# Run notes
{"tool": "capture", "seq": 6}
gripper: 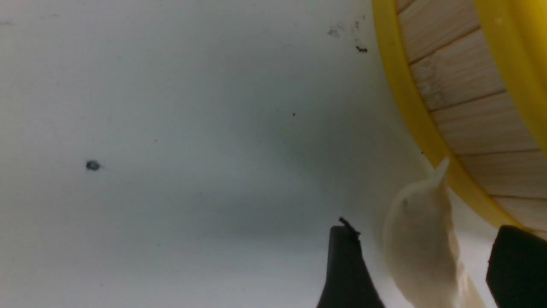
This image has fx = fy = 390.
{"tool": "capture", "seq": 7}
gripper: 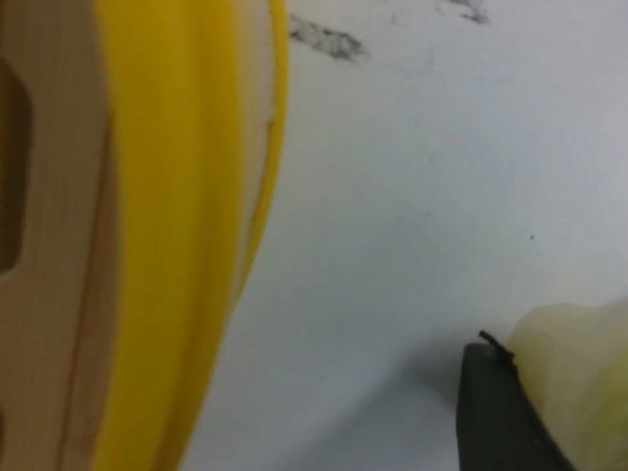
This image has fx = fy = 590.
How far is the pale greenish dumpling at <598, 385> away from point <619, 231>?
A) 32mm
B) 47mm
A) 32mm
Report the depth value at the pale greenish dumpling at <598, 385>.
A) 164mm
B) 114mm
B) 114mm
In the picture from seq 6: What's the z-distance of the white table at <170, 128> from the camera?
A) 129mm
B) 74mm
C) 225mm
A) 129mm
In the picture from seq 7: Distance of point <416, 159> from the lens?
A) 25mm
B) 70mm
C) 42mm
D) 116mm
D) 116mm
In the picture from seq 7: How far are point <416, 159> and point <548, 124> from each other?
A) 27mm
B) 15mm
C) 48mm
A) 27mm
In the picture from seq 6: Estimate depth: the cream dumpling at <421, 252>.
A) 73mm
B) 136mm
B) 136mm
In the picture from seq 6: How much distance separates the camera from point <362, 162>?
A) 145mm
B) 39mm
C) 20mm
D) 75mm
A) 145mm
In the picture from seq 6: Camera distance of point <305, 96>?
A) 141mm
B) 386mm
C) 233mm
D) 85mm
A) 141mm
